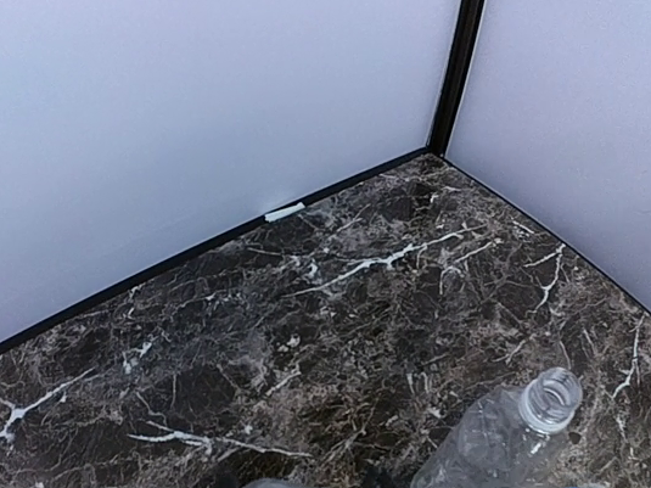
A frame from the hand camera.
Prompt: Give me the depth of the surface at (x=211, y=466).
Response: 323 mm.

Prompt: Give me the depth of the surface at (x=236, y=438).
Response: 345 mm.

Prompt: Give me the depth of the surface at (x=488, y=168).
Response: 756 mm.

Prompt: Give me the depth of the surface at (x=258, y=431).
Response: 353 mm.

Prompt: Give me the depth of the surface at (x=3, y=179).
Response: 313 mm.

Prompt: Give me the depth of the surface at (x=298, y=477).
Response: 326 mm.

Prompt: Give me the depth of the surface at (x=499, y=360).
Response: 435 mm.

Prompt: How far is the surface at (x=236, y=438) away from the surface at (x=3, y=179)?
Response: 334 mm.

